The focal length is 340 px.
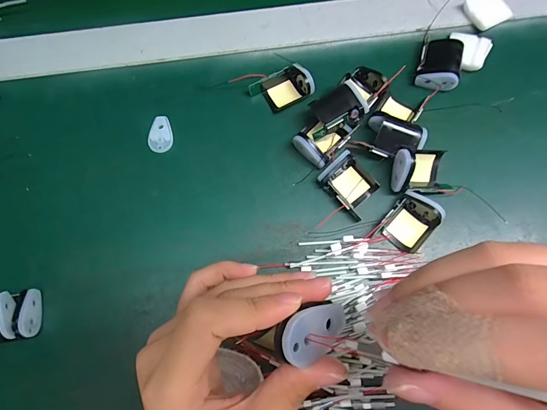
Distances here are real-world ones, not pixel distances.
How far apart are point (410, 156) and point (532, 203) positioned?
0.414ft

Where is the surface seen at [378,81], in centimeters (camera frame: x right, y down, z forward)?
(9.6, -11.4, 31.7)

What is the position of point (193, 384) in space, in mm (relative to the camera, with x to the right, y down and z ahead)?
(-30, 68, 127)

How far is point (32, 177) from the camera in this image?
29.9cm

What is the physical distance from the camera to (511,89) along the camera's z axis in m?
0.34

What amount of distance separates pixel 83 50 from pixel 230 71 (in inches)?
5.91

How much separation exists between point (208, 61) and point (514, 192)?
30.6cm

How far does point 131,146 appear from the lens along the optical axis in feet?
1.01

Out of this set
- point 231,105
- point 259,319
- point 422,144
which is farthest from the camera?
point 231,105

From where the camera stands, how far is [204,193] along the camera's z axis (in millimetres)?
300

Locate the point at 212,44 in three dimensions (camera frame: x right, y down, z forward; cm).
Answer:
(-6.1, -15.9, 33.6)

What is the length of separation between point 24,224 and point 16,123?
0.340 feet

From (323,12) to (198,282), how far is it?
30.3 cm

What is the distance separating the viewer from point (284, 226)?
295 millimetres

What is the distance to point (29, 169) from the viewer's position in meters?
0.30

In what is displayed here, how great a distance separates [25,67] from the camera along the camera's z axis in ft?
1.07

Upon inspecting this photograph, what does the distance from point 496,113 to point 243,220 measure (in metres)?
0.24

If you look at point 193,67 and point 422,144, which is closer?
point 422,144

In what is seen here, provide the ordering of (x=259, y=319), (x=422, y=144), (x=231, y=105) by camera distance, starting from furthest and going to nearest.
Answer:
(x=231, y=105) → (x=422, y=144) → (x=259, y=319)

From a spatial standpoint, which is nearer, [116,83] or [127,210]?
[127,210]

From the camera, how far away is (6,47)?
322mm

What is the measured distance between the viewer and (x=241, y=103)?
325mm
